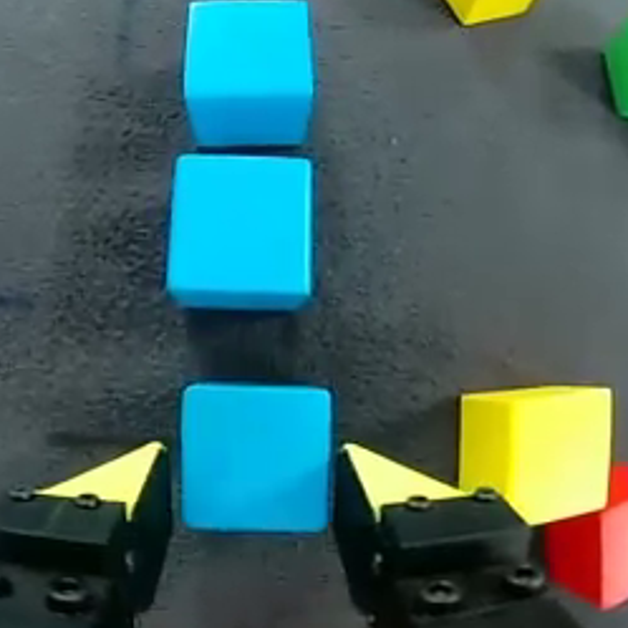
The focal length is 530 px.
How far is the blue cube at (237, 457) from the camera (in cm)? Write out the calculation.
Real size: about 2.9 cm
Opposite edges: (182, 457), (329, 457)
Size in pixels = 329 - 182 = 147 px
Depth = focal length * real size / size in pixels = 530 * 2.9 / 147 = 10.5 cm
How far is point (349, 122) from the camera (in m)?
0.151
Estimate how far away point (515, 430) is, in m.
0.102
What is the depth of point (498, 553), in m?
0.065
